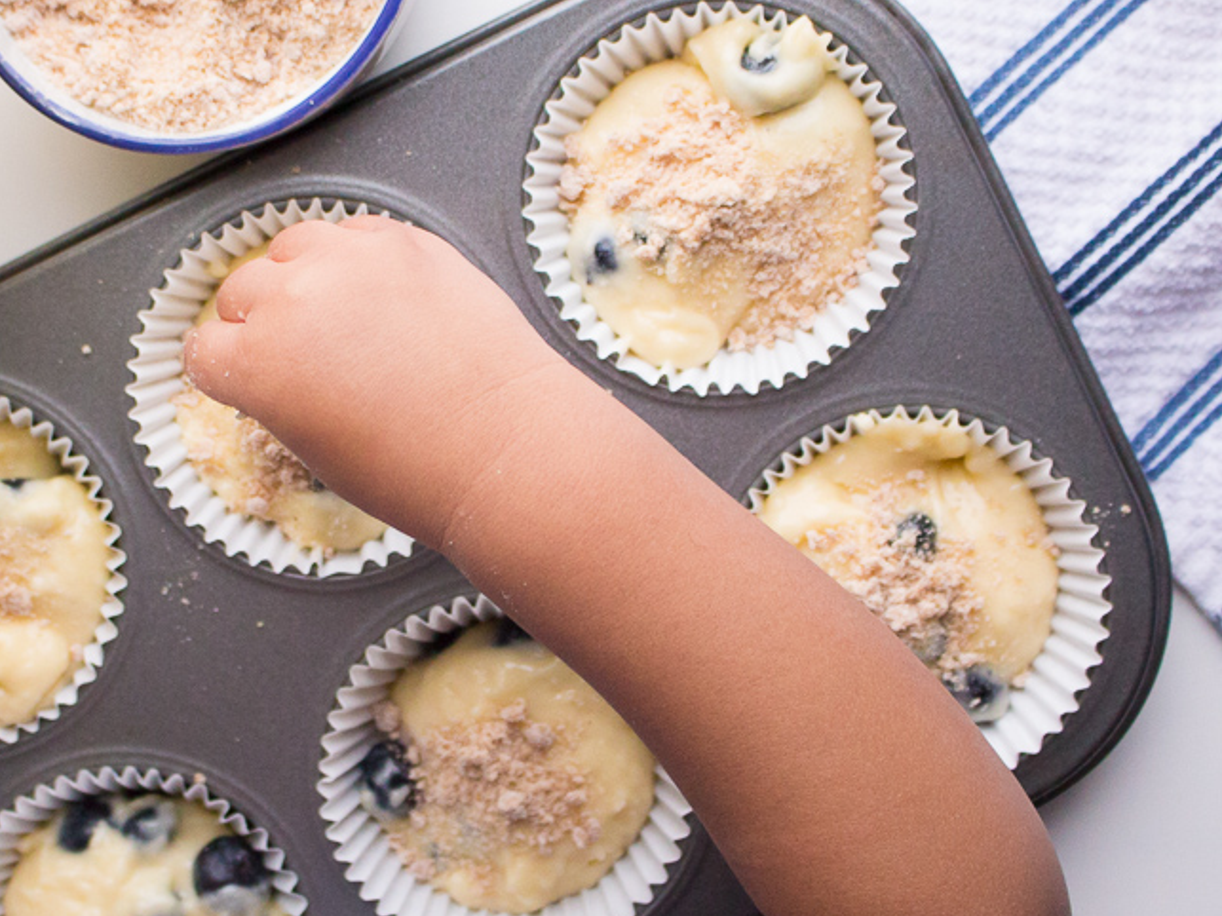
The width of the muffin batter at (x=719, y=194) is 6 centimeters.
The actual distance between the muffin batter at (x=719, y=194) and the pleated paper liner at (x=726, y=362) is close to 3 centimeters.
From the image, the width of the pleated paper liner at (x=726, y=362) is estimated at 7 centimeters.
Along the camera's viewing axis, the pleated paper liner at (x=726, y=362) is 30 centimeters out.
